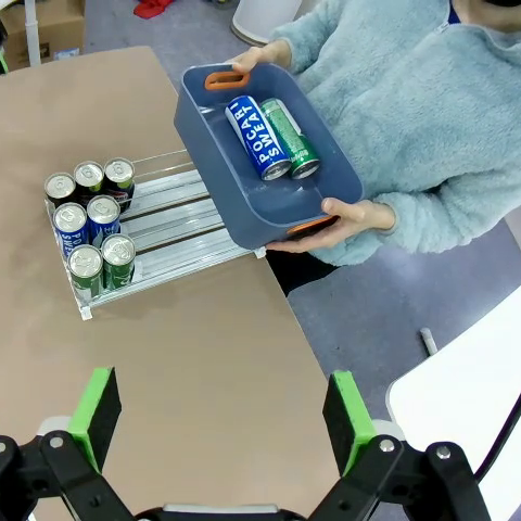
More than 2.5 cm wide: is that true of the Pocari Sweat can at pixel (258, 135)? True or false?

True.

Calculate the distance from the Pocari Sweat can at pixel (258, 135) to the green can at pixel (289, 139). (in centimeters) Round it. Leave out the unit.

5

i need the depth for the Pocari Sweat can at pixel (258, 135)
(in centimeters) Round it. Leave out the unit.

56

